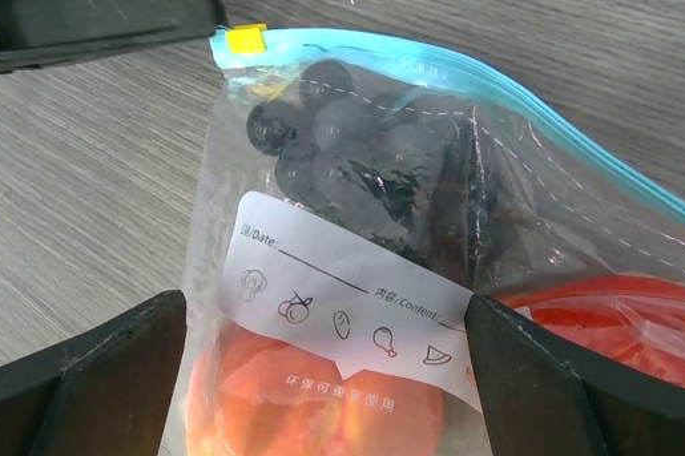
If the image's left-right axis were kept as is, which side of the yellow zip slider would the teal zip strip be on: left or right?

right

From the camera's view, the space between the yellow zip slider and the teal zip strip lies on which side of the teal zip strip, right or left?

left

